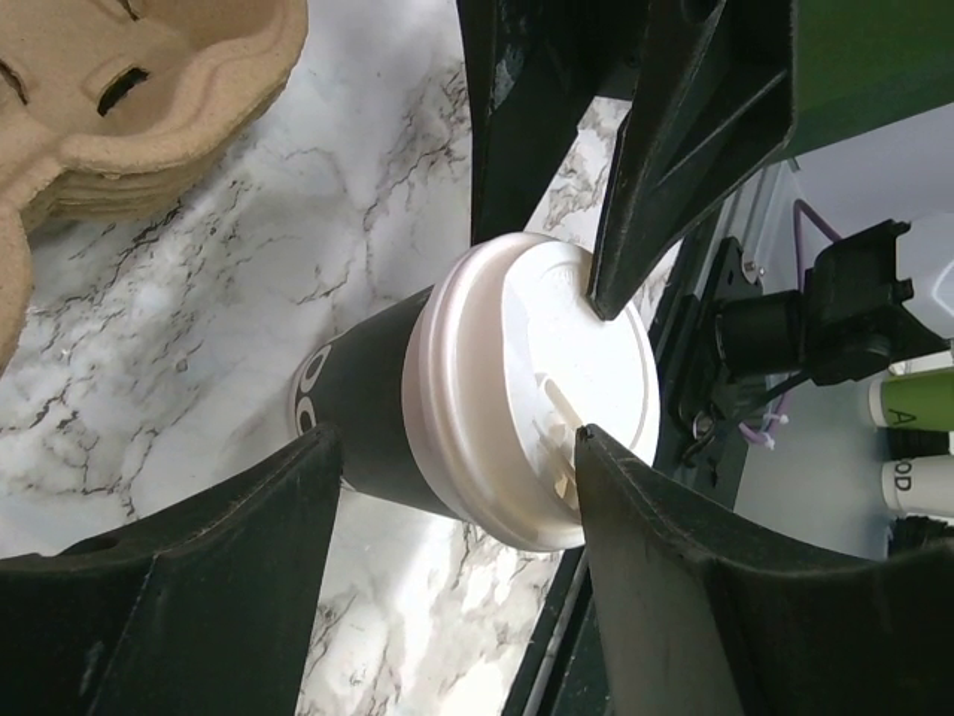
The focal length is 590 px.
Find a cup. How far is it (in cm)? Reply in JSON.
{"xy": [915, 485], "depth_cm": 71.8}
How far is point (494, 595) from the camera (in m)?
0.286
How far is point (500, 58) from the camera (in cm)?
16.8
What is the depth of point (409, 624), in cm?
25.1
